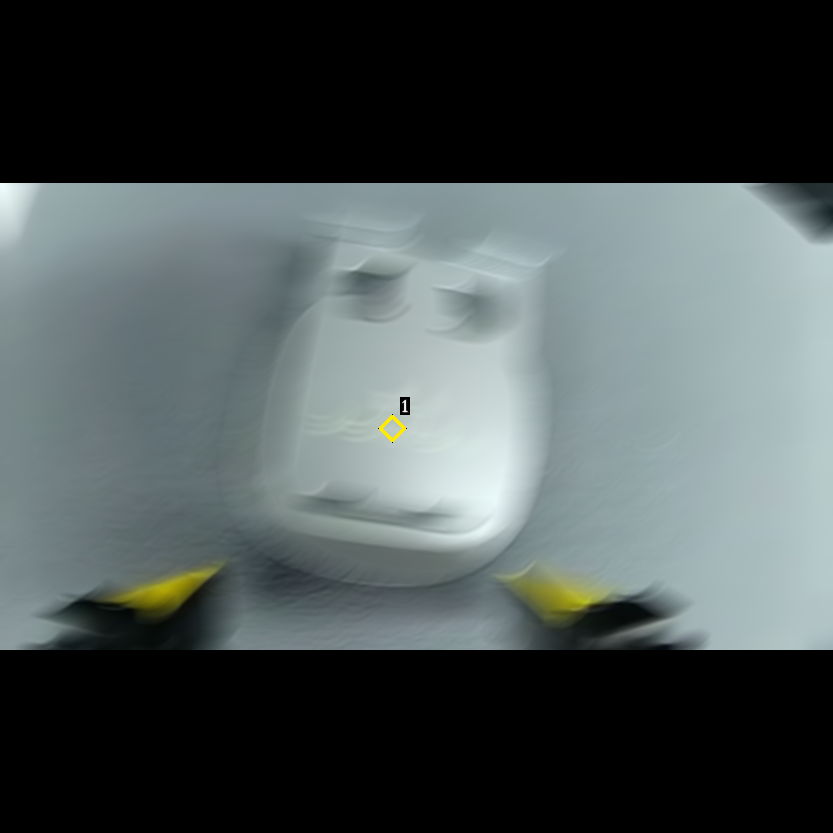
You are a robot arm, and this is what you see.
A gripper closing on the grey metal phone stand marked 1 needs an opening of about 8.3 cm.
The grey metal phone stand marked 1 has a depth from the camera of 10.2 cm.
